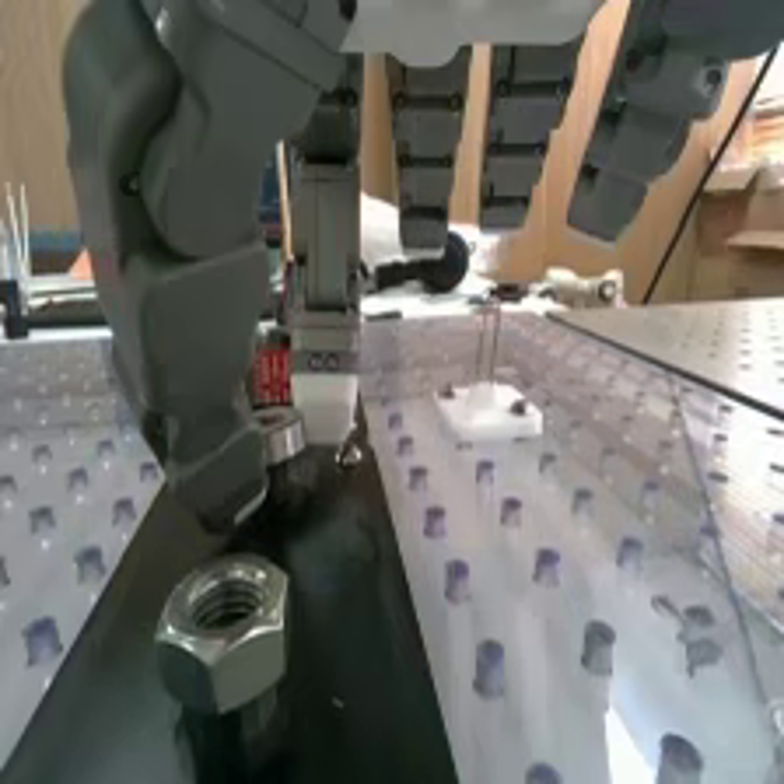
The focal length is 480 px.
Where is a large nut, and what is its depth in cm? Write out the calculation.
Position in the image: (222, 631)
Edge pixels: (159, 635), (285, 635)
Size in the image = 285 - 159 = 126 px
Actual size ≈ 1.8 cm
Distance from the camera = focal length × actual size / size in the image = 480 × 1.8 / 126 = 6.9 cm
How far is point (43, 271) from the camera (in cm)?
200.2
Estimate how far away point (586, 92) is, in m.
2.586
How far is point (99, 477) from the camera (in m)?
0.173
